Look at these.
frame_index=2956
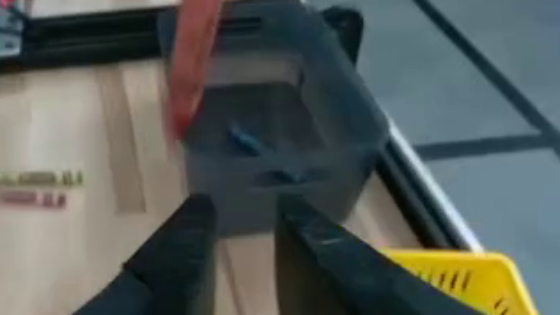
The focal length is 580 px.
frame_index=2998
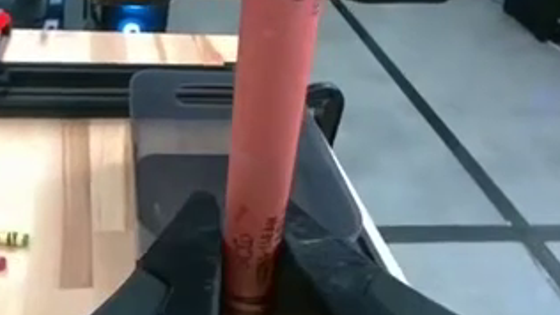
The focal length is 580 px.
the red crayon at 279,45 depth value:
7 cm.
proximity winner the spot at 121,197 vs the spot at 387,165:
The spot at 121,197.
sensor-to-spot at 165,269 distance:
7 cm.
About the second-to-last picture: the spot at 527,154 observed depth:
183 cm.
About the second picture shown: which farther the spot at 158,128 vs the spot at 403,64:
The spot at 403,64.
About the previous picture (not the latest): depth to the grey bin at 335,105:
49 cm.
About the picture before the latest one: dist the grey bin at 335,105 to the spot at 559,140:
163 cm.
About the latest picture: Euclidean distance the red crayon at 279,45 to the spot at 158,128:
40 cm.
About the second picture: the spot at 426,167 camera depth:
210 cm.
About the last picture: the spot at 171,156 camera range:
45 cm.
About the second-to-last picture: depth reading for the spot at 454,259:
34 cm.
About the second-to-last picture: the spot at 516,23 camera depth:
246 cm.
